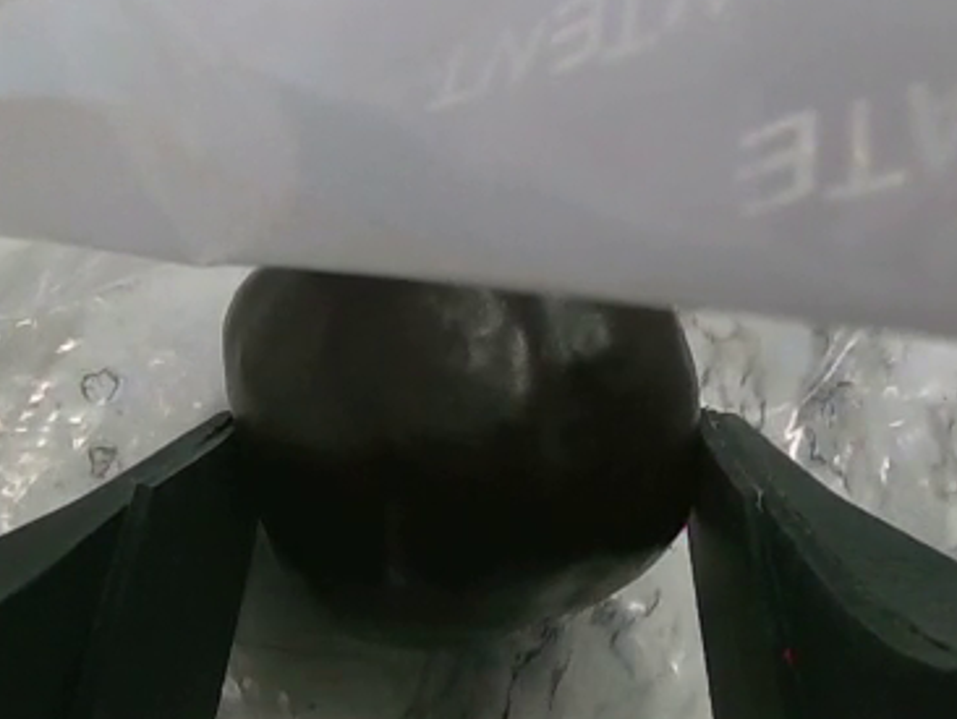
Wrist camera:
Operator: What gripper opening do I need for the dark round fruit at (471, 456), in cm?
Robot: 5.6 centimeters
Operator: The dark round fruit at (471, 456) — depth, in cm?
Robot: 11.4 centimeters
